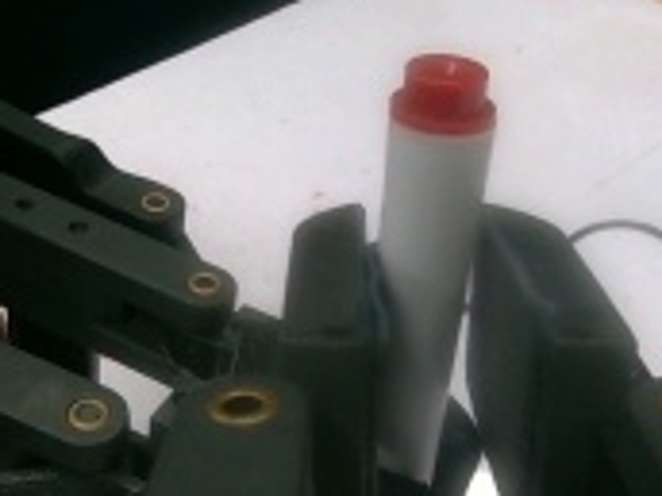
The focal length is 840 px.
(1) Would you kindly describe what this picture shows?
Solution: A dark robotic gripper holds a white, marker-like cylinder with a red end above a white surface.
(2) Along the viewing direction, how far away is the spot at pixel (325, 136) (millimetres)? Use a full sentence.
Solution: The spot at pixel (325, 136) is at a depth of 390 millimeters.
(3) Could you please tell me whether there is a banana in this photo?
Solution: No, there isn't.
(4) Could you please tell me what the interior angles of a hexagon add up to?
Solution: The interior angles of a hexagon add up to 720 degrees.
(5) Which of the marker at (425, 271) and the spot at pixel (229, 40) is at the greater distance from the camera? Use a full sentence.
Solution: Given the marker at (425, 271) and the spot at pixel (229, 40), the farther one from the lens is the spot at pixel (229, 40).
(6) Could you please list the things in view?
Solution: A dark gripper with metal-ringed joints, a white cylinder with a red end, a white surface and a thin, dark curved line are in view.
